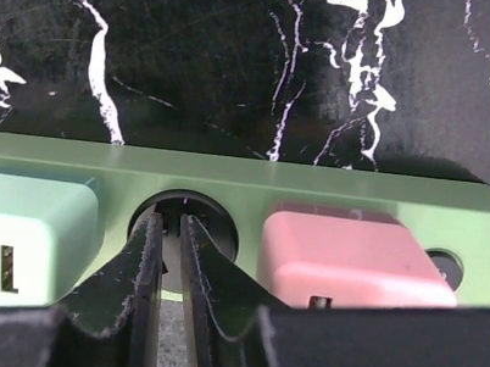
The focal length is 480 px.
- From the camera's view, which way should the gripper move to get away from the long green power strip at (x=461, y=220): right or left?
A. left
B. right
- A
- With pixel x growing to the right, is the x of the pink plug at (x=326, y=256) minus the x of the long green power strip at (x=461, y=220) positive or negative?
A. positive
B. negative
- B
